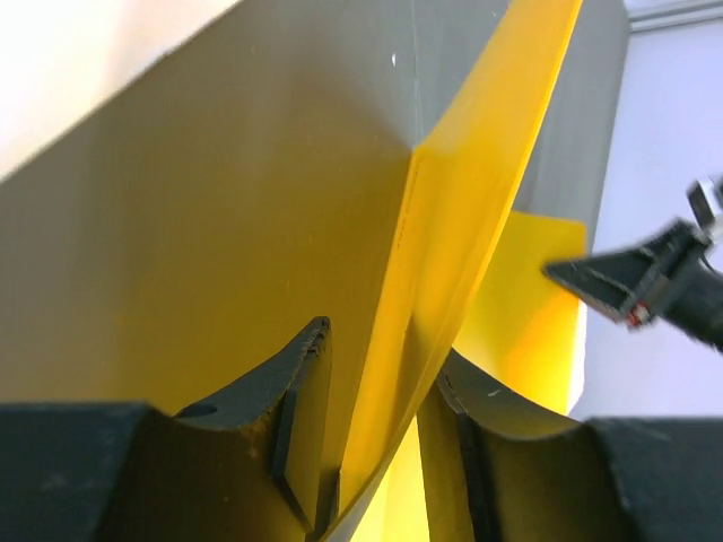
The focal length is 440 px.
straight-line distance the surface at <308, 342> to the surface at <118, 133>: 4.5 inches
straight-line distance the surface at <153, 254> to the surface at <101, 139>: 1.9 inches
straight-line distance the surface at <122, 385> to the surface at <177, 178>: 3.5 inches
